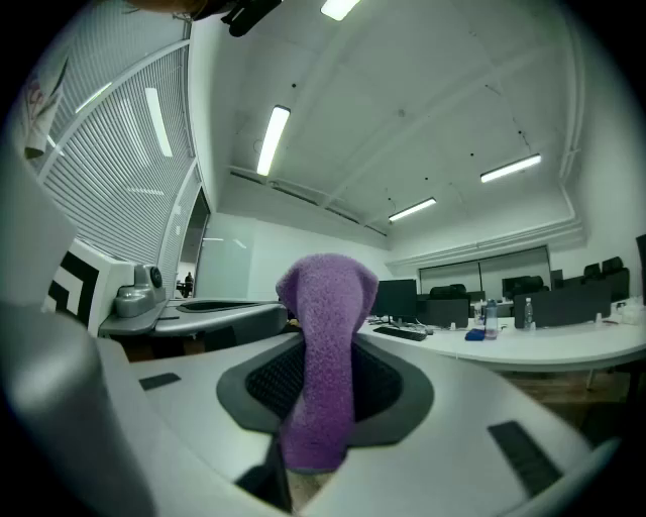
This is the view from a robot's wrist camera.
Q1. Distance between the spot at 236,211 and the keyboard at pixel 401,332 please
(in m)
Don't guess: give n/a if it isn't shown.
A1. 3.56 m

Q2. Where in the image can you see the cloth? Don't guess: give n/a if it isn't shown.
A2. 323,353

